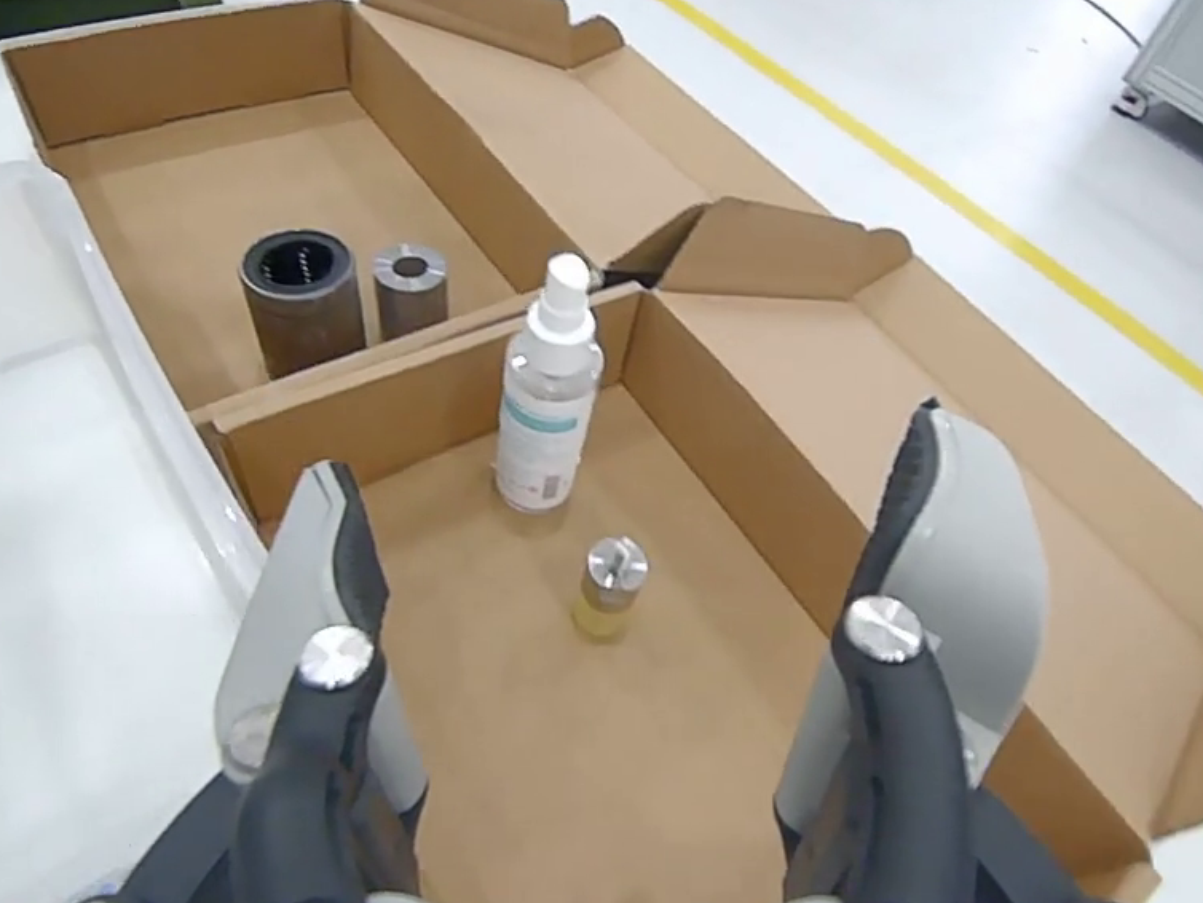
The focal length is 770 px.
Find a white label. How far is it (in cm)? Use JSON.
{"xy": [541, 436], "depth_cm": 33.2}
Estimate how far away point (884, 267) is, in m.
0.541
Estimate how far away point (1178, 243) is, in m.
2.067
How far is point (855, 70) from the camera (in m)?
2.305
